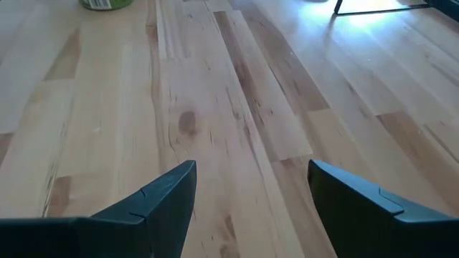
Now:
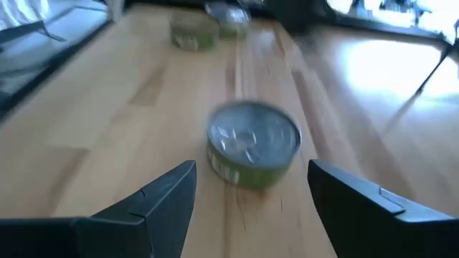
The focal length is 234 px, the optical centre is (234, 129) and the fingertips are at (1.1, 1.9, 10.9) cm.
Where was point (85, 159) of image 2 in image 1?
[11, 144]
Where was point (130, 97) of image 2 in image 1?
[45, 72]
